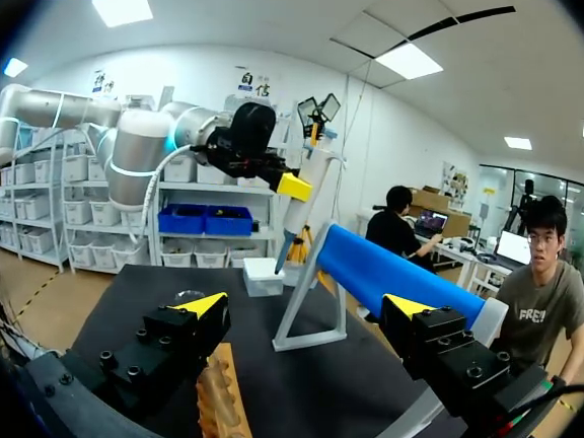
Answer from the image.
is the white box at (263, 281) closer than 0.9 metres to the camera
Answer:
yes
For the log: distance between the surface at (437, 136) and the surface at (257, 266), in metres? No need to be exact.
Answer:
4.10 metres
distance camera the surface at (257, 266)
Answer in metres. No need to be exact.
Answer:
0.62 metres
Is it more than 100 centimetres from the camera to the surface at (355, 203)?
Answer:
yes
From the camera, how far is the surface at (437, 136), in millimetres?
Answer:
3099 millimetres
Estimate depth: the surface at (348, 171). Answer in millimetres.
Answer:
2670 millimetres
